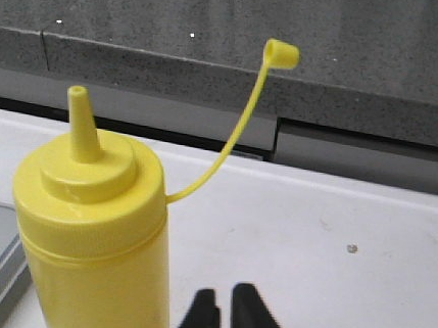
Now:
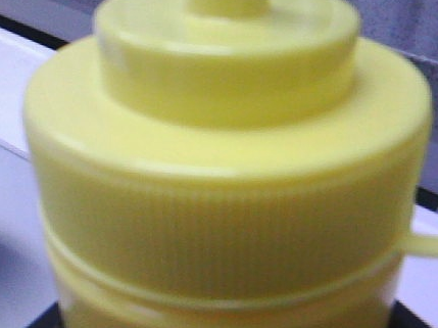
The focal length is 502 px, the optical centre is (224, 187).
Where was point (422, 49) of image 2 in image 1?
[183, 52]
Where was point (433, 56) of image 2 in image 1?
[190, 56]
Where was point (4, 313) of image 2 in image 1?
out of view
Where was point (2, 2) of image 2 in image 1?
out of view
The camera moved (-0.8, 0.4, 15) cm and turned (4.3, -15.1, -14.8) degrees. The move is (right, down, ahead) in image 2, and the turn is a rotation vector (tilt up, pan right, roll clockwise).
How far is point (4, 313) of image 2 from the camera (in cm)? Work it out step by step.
In image 1: out of view, so can't triangulate
Depth ≈ 20.2 cm
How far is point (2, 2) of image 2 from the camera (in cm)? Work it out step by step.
In image 1: out of view, so can't triangulate
Depth ≈ 51.2 cm
